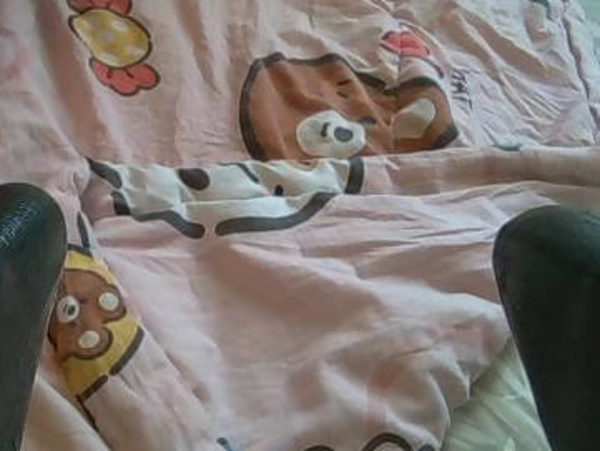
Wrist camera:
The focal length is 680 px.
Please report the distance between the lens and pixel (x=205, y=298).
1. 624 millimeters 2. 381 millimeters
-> 2
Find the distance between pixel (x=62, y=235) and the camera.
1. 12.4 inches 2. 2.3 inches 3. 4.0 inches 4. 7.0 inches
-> 3
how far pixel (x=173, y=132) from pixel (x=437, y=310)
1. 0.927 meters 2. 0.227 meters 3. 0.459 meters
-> 2
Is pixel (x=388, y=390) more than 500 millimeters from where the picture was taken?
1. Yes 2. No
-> 2
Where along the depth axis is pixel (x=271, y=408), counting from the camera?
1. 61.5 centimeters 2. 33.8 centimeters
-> 2
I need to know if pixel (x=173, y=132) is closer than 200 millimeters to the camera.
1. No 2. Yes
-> 1
